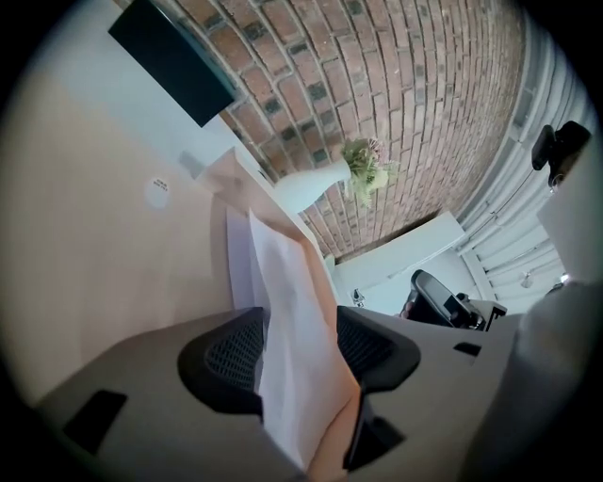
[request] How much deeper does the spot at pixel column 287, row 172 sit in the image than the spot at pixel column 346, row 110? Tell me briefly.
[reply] Looks like 13.7 cm.
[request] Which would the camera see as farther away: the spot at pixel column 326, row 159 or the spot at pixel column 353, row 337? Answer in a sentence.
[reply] The spot at pixel column 326, row 159 is further away.
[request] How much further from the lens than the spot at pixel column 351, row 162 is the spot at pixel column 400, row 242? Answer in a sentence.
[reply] Depth difference is 77.4 cm.
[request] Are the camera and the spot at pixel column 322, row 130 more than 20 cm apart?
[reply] yes
